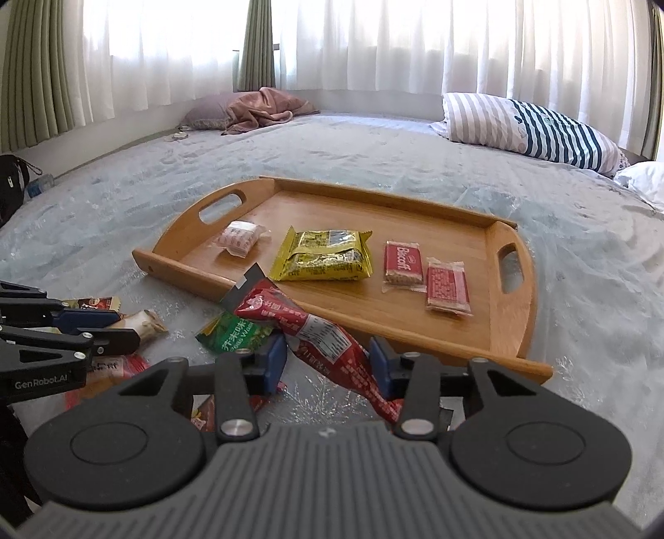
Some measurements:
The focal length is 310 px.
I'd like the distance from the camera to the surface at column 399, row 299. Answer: Approximately 247 mm.
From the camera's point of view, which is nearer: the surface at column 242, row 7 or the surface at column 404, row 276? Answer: The surface at column 404, row 276.
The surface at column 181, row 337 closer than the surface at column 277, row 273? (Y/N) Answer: Y.
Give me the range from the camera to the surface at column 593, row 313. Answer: Approximately 216 mm.
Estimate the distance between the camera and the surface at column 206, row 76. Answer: Approximately 1211 mm.
